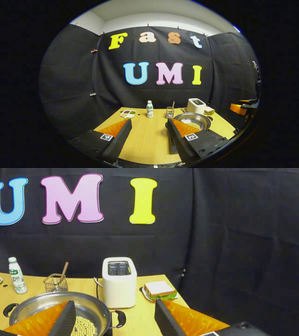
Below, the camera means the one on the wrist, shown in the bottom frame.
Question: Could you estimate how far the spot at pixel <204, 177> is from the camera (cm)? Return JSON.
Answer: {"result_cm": 94.3}

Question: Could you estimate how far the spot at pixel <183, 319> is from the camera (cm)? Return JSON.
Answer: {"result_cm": 11.0}

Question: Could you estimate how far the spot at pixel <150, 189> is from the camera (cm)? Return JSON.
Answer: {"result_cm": 93.9}

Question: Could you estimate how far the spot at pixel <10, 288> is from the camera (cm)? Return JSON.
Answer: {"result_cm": 57.2}

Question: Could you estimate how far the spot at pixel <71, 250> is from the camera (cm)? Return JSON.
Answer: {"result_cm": 89.3}

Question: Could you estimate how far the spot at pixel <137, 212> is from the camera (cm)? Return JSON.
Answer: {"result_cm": 95.8}

